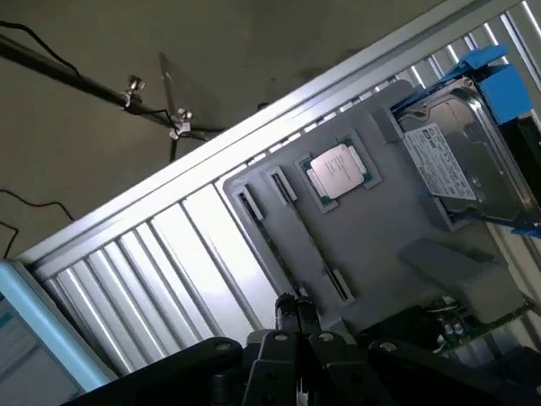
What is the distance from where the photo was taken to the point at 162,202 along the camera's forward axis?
35.7 cm

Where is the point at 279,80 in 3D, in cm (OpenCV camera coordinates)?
(3.1, -40.4, 116.2)

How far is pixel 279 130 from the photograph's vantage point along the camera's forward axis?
0.350 m

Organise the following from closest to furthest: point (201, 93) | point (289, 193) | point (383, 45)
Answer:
point (289, 193), point (383, 45), point (201, 93)

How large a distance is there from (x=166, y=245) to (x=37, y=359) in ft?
0.530

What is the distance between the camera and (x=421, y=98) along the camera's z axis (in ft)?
0.848

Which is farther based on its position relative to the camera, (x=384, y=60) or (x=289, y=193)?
(x=384, y=60)

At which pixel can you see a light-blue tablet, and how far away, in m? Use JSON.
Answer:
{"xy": [13, 343], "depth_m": 0.333}

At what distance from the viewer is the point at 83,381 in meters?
0.329

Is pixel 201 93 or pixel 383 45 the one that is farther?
pixel 201 93

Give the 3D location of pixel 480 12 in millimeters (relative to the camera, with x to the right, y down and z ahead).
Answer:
(202, -184, 341)

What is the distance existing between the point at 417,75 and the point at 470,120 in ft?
0.533

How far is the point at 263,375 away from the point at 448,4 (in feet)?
1.267

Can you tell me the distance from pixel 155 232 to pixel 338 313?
7.92 inches

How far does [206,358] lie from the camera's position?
0.094 m

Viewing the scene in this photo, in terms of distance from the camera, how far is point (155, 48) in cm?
116.1

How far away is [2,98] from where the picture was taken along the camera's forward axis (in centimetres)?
118.4

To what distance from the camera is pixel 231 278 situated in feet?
1.191
